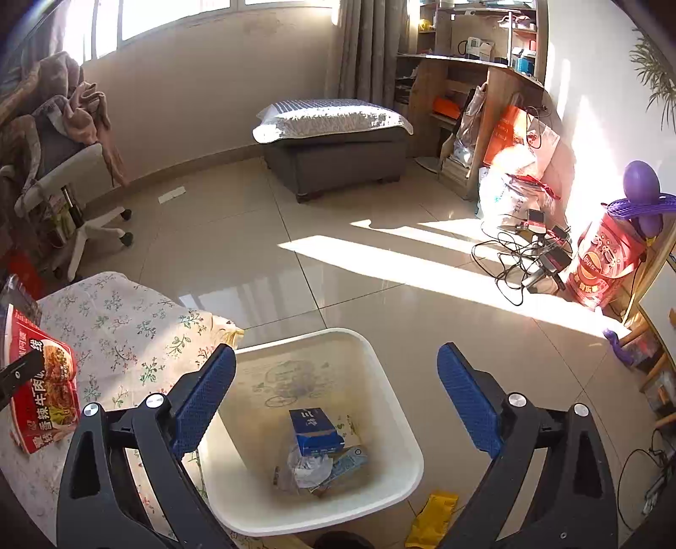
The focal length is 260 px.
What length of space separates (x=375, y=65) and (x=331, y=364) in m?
1.616

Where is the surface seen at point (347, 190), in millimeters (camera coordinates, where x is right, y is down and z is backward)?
(44, -397, -1159)

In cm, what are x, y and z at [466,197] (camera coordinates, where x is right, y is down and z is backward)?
(63.1, -38.5, -112.9)

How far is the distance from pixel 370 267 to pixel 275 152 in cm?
74.5

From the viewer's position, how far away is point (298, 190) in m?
1.035

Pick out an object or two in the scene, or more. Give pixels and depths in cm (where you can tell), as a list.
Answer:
- tiled floor [381, 261]: 80.8 cm
- windows [168, 16]

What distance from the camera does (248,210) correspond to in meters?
1.044

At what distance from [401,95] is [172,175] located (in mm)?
1568

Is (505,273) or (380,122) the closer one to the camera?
(505,273)

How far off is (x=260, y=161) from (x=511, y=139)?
4.604 ft

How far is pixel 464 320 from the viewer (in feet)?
2.095

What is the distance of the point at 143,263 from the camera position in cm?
80.8

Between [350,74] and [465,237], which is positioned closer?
[465,237]

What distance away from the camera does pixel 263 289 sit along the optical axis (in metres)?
0.723

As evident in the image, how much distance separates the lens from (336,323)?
0.642 meters

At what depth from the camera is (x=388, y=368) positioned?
21.78 inches

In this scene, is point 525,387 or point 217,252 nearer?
point 525,387

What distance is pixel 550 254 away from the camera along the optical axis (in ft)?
2.220
